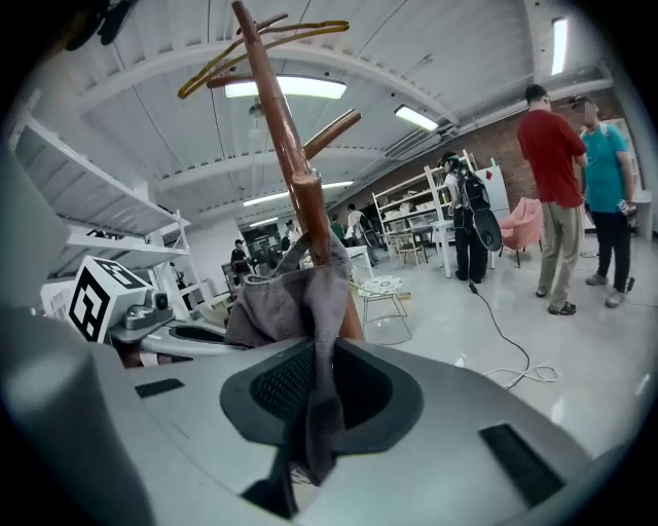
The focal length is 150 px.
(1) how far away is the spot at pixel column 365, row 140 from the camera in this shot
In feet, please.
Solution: around 9.3 feet
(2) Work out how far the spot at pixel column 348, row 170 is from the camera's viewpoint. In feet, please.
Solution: around 13.3 feet
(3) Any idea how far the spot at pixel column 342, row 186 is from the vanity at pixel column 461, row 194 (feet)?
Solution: not in this picture
